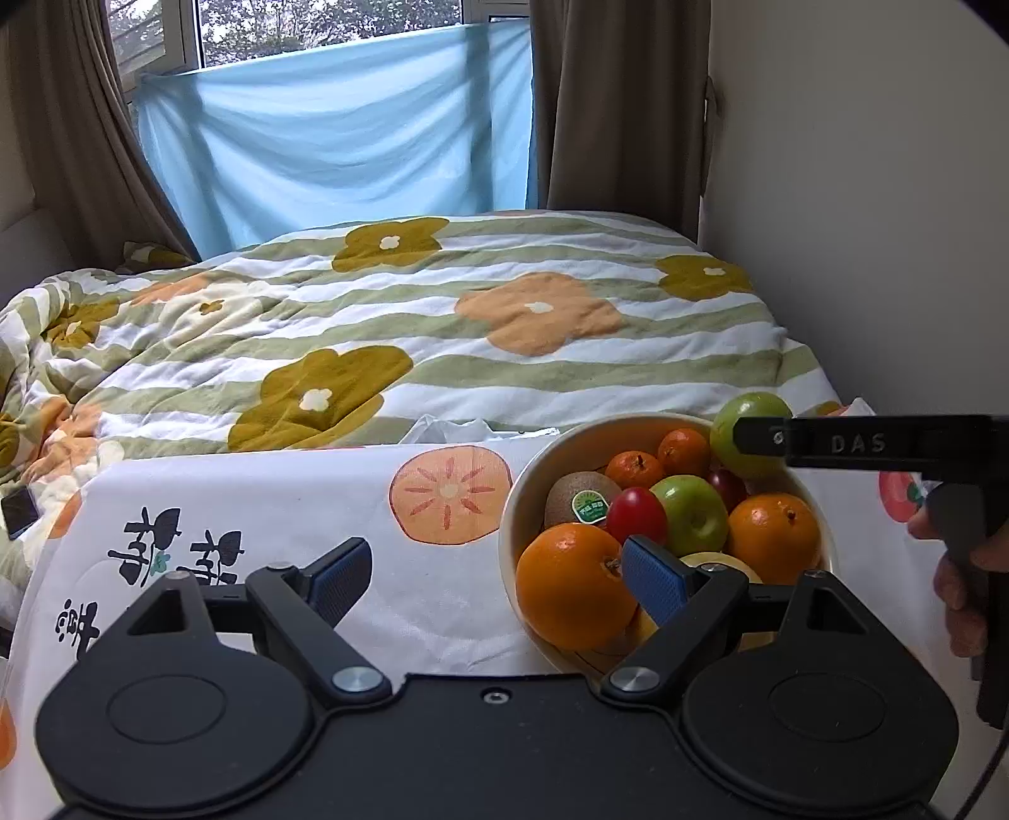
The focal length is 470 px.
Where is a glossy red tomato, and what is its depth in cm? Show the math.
Position in the image: (635, 511)
Endpoints: (606, 516), (666, 515)
Apparent size = √((666 − 606)² + (516 − 515)²) = 60 px
True size ≈ 3.0 cm
Depth = focal length × true size ÷ apparent size = 470 × 3.0 ÷ 60 = 23.5 cm
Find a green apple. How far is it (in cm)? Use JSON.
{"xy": [695, 511], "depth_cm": 22.7}
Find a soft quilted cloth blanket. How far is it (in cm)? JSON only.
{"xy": [327, 337], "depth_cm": 78.7}
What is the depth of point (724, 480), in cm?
26.7
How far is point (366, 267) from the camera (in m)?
0.98
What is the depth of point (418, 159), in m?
1.29
